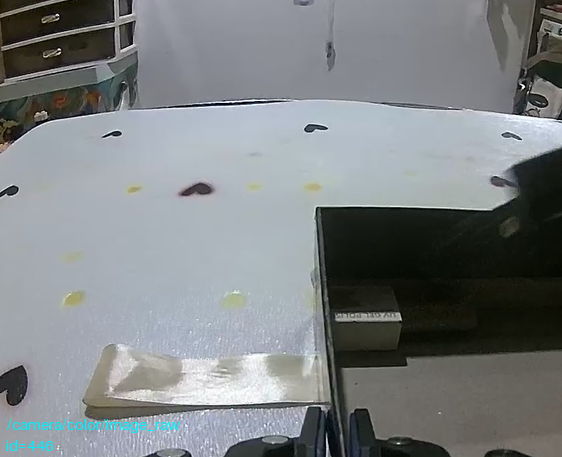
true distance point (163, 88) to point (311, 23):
46cm.
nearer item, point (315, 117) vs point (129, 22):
Point (315, 117).
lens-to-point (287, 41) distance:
128cm.
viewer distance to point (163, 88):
134cm.
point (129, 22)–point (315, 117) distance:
86cm.
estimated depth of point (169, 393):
22cm.
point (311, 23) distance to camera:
126cm.
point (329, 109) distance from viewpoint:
62cm.
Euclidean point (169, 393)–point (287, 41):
123cm.
